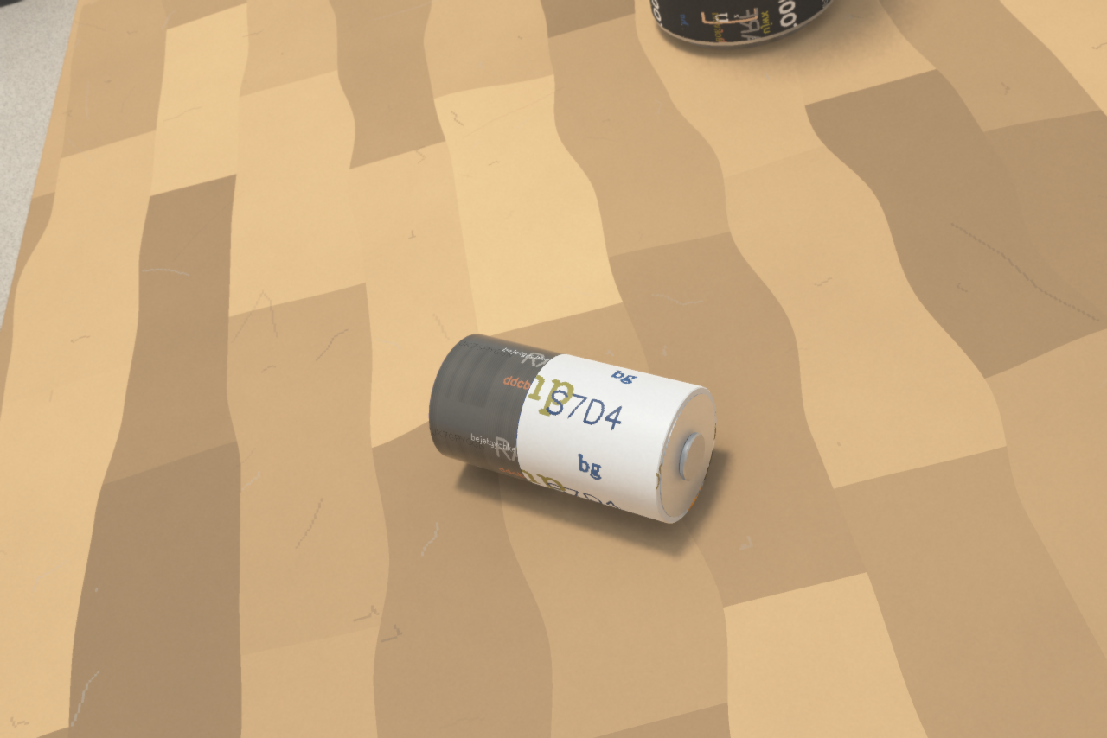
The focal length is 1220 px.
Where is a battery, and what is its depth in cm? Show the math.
Location: (574, 425)
Endpoints: (431, 391), (710, 461)
Apparent size = sqrt((710 - 431)^2 + (461 - 391)^2) = 288 px
Actual size ≈ 5.5 cm
Depth = focal length * actual size / apparent size = 1220 * 5.5 / 288 = 23.3 cm
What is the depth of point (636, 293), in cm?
27.7
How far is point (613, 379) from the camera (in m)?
0.23
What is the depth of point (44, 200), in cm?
36.0
